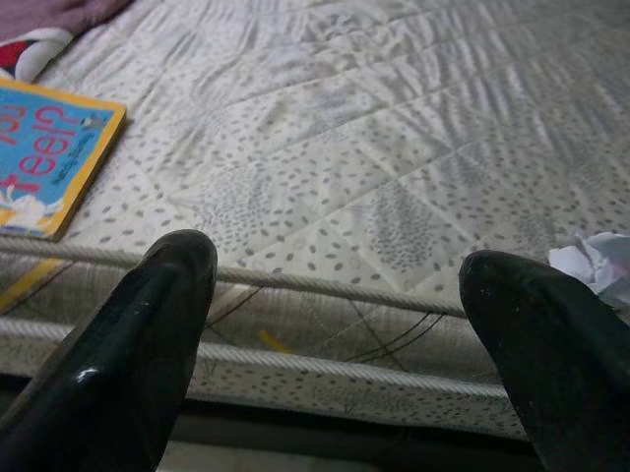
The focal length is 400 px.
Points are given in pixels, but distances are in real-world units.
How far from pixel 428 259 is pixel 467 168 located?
148 millimetres

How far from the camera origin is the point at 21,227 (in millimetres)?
313

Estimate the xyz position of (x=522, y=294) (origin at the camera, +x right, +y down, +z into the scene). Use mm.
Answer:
(39, 11, 76)

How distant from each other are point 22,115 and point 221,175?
19.6 cm

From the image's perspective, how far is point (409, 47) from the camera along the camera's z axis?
62.7 cm

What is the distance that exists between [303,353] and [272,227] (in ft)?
0.37

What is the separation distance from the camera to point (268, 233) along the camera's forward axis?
1.155 ft

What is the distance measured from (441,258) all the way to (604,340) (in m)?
0.31

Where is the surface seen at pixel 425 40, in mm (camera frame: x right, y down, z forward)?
(176, -322, 650)

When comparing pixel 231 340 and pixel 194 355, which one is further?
pixel 231 340

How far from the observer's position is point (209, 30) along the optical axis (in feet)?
1.89

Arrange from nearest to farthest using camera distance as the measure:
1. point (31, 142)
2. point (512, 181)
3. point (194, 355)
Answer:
point (194, 355), point (31, 142), point (512, 181)

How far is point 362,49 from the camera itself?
0.60 metres

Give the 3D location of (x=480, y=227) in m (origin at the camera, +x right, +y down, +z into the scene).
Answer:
(0.159, -0.009, 0.390)

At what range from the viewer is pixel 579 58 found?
703 mm

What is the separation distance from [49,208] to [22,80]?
0.20m

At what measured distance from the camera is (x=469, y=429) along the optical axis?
460 millimetres

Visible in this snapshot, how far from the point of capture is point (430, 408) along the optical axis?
16.16 inches

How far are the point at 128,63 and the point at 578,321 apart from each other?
56.4cm

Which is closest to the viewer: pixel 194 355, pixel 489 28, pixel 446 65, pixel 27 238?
pixel 194 355

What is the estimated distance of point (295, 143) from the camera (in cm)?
43.6

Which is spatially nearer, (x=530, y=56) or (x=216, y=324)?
(x=216, y=324)

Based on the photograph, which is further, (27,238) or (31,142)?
(31,142)
